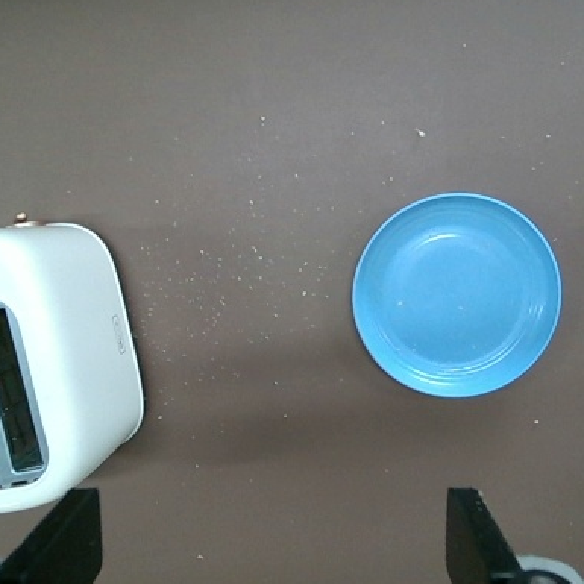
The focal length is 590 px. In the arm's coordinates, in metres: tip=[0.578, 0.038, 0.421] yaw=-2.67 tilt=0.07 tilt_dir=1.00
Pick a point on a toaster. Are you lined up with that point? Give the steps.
Toaster: pixel (9, 331)
Where the gripper would land: (327, 288)
Gap right in the picture ≈ -0.243 m
Gap up in the picture ≈ -0.011 m
Picture right, in the arm's axes = (cos(yaw), sin(yaw)) = (cos(-2.67), sin(-2.67)) = (-0.891, -0.454)
Picture up, in the arm's axes = (-sin(yaw), cos(yaw)) = (0.454, -0.891)
Move = gap right · picture right + gap up · picture up = -0.243 · (-0.891, -0.454) + (-0.011) · (0.454, -0.891) = (0.212, 0.120) m
New position = tip + move = (0.578, 0.038) + (0.212, 0.120) = (0.790, 0.158) m
Distance to move = √(0.212² + 0.120²) = 0.244 m
Lined up (within 0.02 m)? 0.244 ≥ 0.02, so no
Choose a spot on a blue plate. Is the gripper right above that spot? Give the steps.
Blue plate: pixel (457, 275)
Where the gripper would land: (327, 288)
Gap right in the picture ≈ 0.128 m
Gap up in the picture ≈ 0.012 m
Picture right, in the arm's axes = (cos(yaw), sin(yaw)) = (cos(-2.67), sin(-2.67)) = (-0.891, -0.454)
Picture up, in the arm's axes = (-sin(yaw), cos(yaw)) = (0.454, -0.891)
Move = gap right · picture right + gap up · picture up = 0.128 · (-0.891, -0.454) + 0.012 · (0.454, -0.891) = (-0.109, -0.069) m
New position = tip + move = (0.578, 0.038) + (-0.109, -0.069) = (0.469, -0.031) m
Distance to move = √((-0.109)² + (-0.069)²) = 0.129 m
Lined up (within 0.02 m)? 0.129 ≥ 0.02, so no
